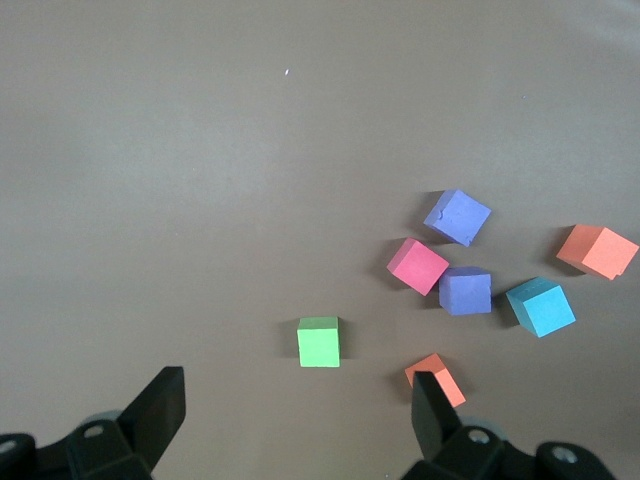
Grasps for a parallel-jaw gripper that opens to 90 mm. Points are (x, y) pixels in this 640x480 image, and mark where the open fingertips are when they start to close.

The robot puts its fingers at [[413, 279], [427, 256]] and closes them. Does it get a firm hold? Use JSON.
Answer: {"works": false, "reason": "too_narrow"}

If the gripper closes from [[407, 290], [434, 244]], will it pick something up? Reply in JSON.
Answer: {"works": true}

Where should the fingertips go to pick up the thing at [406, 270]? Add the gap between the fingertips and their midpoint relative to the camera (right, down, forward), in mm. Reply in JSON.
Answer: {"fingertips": [[393, 281], [434, 244]], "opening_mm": 82, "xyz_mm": [138, 28, 589]}

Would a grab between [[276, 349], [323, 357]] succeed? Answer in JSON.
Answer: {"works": false, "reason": "finger_hits_object"}

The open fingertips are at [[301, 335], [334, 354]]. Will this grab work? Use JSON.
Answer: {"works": false, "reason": "too_narrow"}

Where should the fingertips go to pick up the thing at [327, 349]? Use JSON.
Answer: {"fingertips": [[294, 340], [345, 340]]}

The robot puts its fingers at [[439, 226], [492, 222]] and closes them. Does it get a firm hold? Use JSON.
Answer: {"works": false, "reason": "finger_hits_object"}

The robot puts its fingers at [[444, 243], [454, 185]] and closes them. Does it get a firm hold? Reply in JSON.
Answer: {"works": true}

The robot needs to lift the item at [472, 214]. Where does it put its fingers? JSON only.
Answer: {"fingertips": [[443, 244], [467, 190]]}

